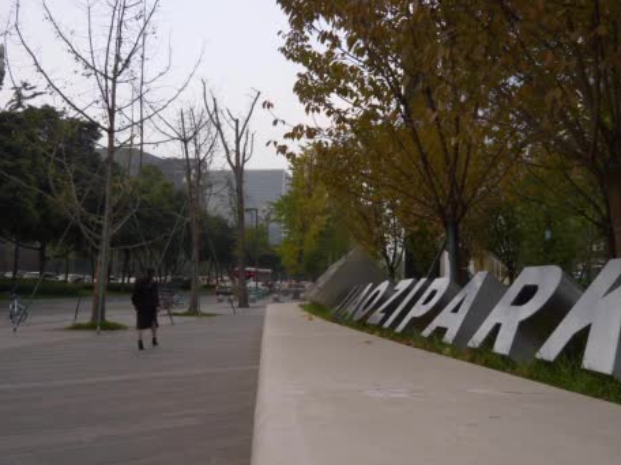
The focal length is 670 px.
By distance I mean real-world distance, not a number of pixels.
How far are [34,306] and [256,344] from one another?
2361 centimetres

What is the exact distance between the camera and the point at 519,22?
20.9 ft

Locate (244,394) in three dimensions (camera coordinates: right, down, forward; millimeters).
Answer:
(-652, 1608, 6595)

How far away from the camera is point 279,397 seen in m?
4.09

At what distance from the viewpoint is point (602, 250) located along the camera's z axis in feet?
92.8

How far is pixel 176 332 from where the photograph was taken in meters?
16.9

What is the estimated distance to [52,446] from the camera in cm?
440

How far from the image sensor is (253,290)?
52.0 m

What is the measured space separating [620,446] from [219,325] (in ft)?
56.4

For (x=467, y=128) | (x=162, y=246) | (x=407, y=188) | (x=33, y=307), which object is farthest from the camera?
(x=162, y=246)

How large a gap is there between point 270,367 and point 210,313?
72.6 ft

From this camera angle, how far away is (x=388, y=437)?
9.67ft

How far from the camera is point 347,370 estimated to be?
5.55m

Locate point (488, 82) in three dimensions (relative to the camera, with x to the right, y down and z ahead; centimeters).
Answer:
(161, -136, 605)

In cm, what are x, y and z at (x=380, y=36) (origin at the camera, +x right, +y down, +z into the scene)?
(92, -257, 874)

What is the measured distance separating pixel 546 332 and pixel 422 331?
3404 millimetres

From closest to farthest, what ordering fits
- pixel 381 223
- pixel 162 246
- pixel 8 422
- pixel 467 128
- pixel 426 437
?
1. pixel 426 437
2. pixel 8 422
3. pixel 467 128
4. pixel 381 223
5. pixel 162 246

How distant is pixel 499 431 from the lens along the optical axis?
3.03 metres

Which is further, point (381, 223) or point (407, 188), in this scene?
point (381, 223)

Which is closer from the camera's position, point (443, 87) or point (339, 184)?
point (443, 87)

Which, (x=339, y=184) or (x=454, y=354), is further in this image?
(x=339, y=184)

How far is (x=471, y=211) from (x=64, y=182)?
1161cm

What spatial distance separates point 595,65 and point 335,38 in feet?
14.4
